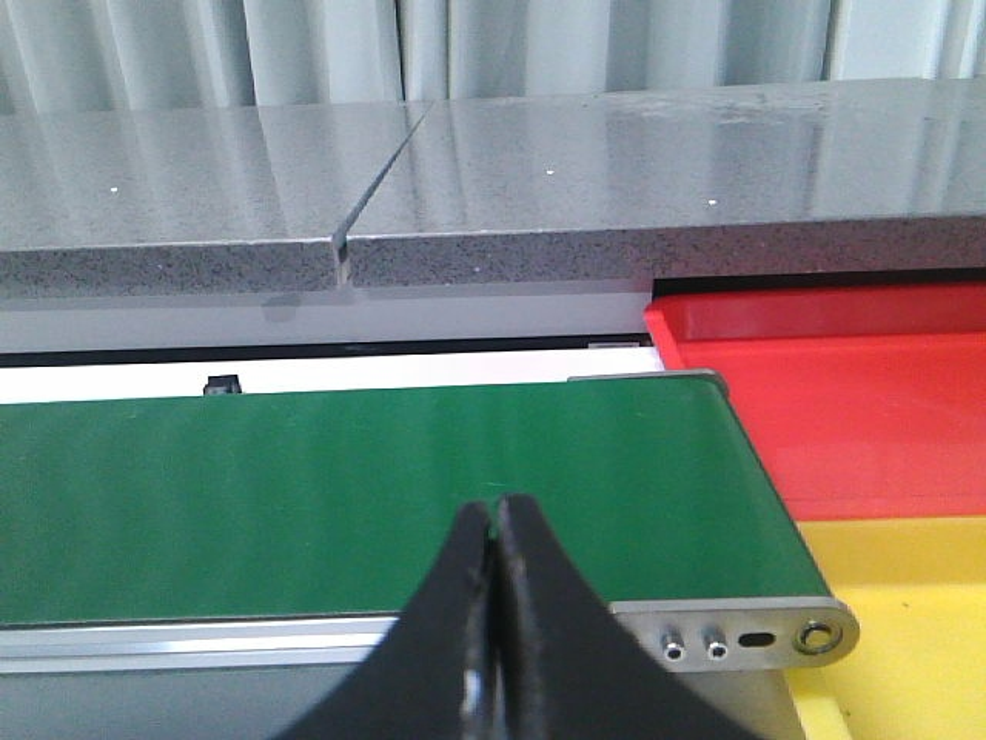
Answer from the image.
**Would tapping the red tray @ (857, 384) from the right move it closer to the middle of the image?**
yes

**If you faced the camera, which of your ears, right or left, would be farther from the yellow tray @ (909, 574)?**
right

